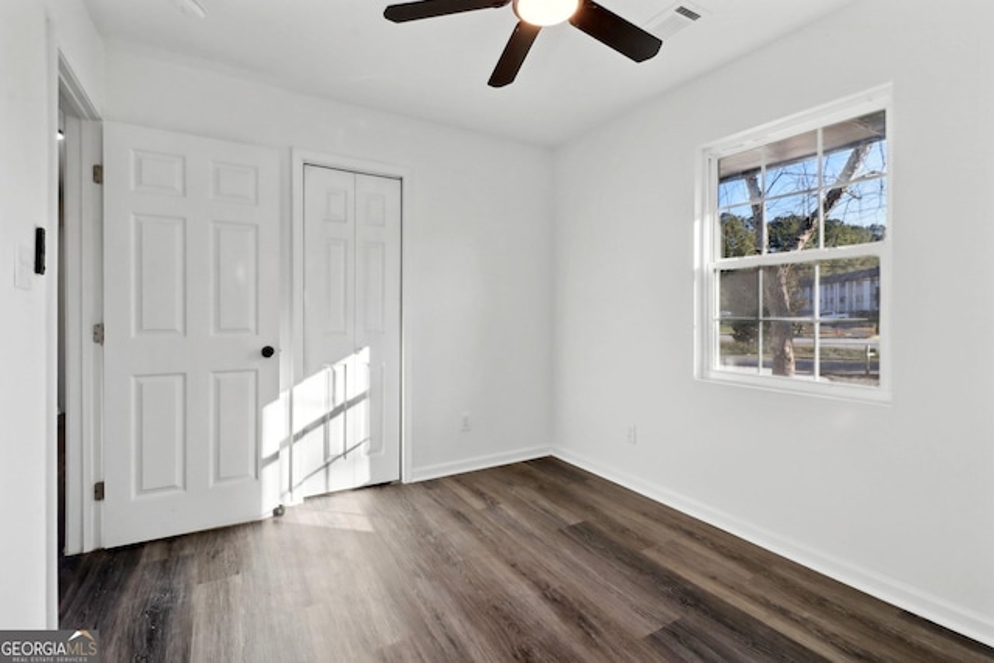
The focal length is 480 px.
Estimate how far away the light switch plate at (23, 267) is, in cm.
141.0
